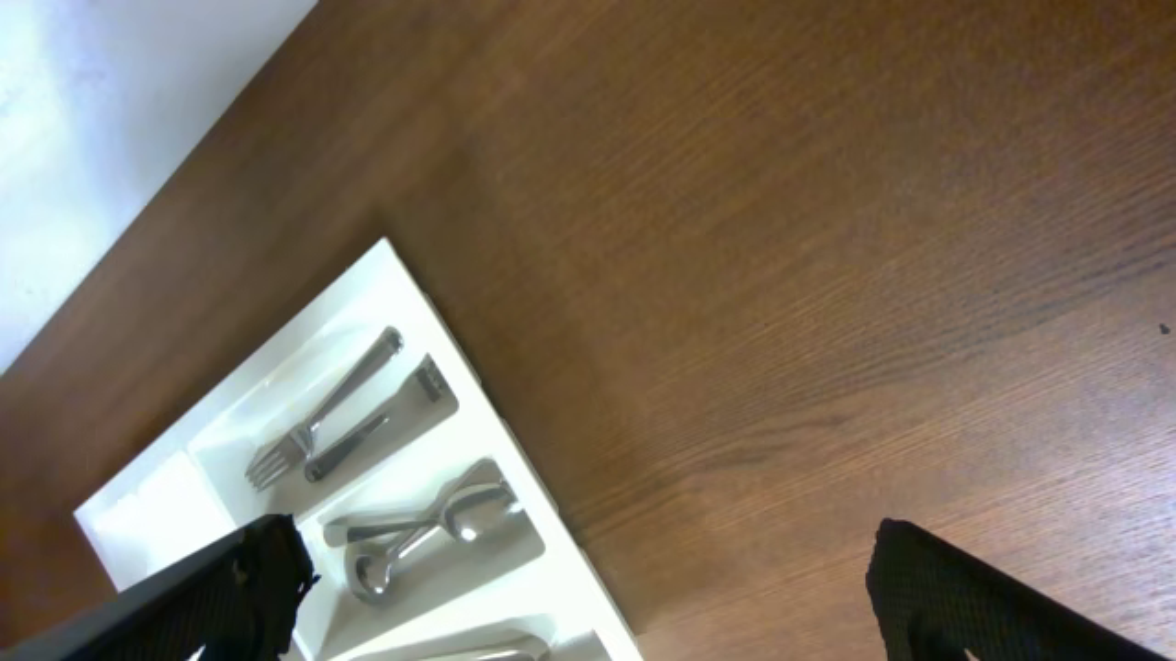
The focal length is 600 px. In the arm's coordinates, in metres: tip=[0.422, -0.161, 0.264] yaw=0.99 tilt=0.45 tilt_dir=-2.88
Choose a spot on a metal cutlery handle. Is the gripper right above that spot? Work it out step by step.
Metal cutlery handle: at (386, 347)
Where the gripper would land: (745, 331)
Offset right in the picture ≈ -0.248 m
Offset up in the picture ≈ -0.024 m
Picture right, in the arm's axes = (cos(yaw), sin(yaw)) = (cos(0.99), sin(0.99)) = (0.549, 0.836)
Picture up, in the arm's axes = (-sin(yaw), cos(yaw)) = (-0.836, 0.549)
Move = offset right · picture right + offset up · picture up = -0.248 · (0.549, 0.836) + (-0.024) · (-0.836, 0.549) = (-0.116, -0.221) m
New position = tip + move = (0.422, -0.161) + (-0.116, -0.221) = (0.306, -0.382) m
Distance to move = √((-0.116)² + (-0.221)²) = 0.250 m
Lined up (within 0.02 m)? 0.250 ≥ 0.02, so no
